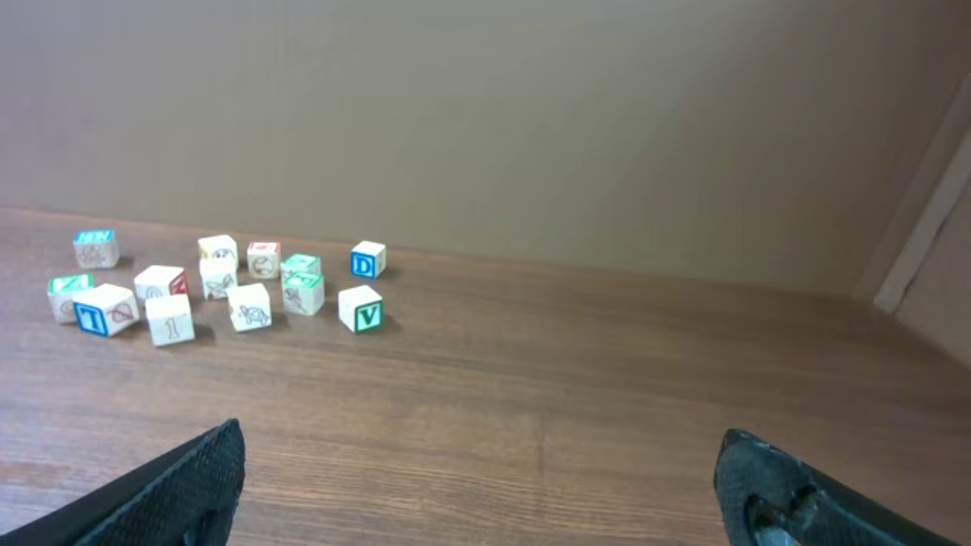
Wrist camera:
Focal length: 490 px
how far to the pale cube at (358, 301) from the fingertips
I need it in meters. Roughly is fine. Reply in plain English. The pale cube at (358, 301) lies roughly 0.37 m from the fingertips.
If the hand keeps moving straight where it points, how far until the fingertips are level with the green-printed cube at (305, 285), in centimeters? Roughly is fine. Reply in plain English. The green-printed cube at (305, 285) lies ahead of the gripper tips, along the gripper axis, by 33 cm.
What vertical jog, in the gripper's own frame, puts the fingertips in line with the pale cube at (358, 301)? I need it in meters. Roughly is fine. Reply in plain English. The TCP, moving up or down in the gripper frame to center on the pale cube at (358, 301), needs to go 0.14 m down.
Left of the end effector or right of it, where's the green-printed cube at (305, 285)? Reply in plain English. Relative to the gripper, the green-printed cube at (305, 285) is on the left.
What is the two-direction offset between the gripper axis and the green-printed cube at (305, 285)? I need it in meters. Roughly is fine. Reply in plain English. The in-plane displacement from the gripper axis to the green-printed cube at (305, 285) amounts to 0.16 m to the left and 0.13 m down.
